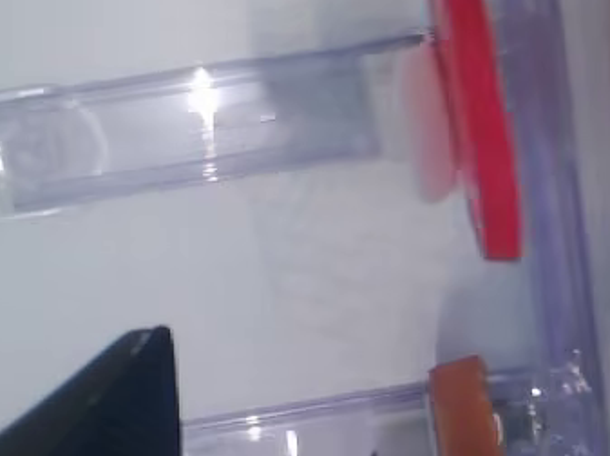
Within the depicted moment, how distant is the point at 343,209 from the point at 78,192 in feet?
0.26

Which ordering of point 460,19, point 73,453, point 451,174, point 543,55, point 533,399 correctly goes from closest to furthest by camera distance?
point 73,453
point 460,19
point 451,174
point 543,55
point 533,399

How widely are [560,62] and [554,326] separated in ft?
0.29

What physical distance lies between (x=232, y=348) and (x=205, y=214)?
0.151 ft

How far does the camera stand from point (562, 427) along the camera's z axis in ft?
0.98

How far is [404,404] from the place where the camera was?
298 millimetres

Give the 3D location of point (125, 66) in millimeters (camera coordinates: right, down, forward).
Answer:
(-52, -48, 265)

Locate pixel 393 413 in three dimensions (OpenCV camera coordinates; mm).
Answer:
(30, 61, 298)

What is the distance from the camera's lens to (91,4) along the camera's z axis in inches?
10.21

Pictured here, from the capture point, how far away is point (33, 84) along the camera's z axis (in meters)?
0.27

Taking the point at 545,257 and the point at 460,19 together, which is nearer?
the point at 460,19

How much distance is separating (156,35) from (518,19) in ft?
0.35

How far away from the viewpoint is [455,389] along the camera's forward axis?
236 millimetres

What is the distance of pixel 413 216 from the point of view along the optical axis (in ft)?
0.91

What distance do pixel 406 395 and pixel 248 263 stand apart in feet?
0.23

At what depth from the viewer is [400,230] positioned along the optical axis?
10.94 inches

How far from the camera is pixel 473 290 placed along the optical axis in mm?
284

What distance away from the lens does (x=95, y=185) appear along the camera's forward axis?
27.8 cm

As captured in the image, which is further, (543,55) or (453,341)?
(453,341)

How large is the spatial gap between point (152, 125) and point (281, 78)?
0.135ft

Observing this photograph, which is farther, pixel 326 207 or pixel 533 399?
pixel 533 399

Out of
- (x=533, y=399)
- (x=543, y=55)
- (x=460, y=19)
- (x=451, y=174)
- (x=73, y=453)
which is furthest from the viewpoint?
(x=533, y=399)

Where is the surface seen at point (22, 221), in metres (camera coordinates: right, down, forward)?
(-0.086, -0.002, 0.283)
